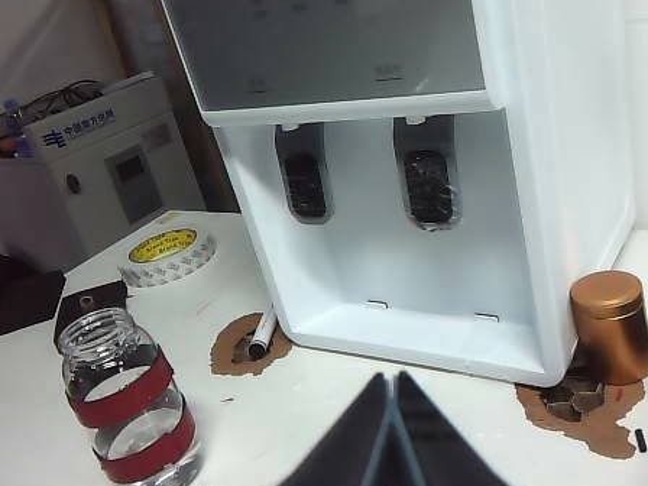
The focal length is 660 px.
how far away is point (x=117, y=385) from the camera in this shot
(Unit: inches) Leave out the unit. 16.7
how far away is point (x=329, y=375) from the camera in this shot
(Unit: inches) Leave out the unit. 21.6
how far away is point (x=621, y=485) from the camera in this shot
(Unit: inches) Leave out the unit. 14.8
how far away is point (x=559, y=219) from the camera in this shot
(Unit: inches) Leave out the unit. 16.7
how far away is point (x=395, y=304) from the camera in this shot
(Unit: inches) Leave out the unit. 22.2
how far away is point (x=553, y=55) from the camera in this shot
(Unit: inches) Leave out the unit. 15.7
